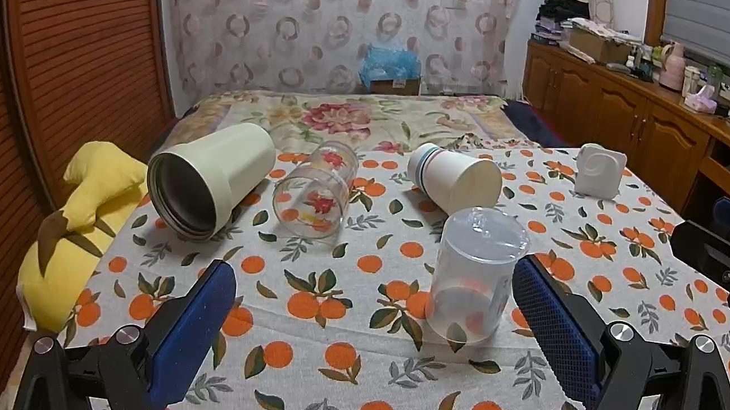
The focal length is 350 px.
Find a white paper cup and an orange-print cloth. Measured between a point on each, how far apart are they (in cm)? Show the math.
White paper cup: pixel (454, 180), depth ≈ 30.2 cm
Orange-print cloth: pixel (326, 396), depth ≈ 17.6 cm
Offset in the image plane ≈ 16.3 cm
Depth offset = 30.2 - 17.6 = 12.6 cm
Distance = sqrt(offset in the image plane^2 + depth offset^2) = sqrt(16.3^2 + 12.6^2) = 20.6 cm
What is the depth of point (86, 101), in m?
0.682
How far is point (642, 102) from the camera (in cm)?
120.1
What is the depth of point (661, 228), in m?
0.315
